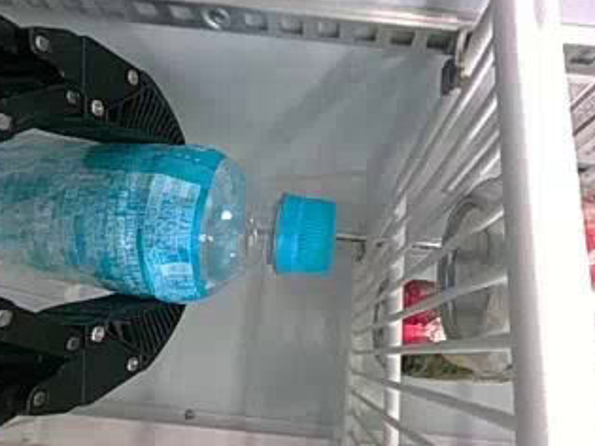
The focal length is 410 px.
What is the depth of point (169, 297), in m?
0.157
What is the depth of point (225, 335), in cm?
41.9
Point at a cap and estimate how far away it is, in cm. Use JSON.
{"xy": [306, 214], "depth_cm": 17.1}
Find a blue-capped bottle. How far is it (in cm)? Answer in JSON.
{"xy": [138, 220], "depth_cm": 14.5}
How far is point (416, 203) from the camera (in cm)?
20.3
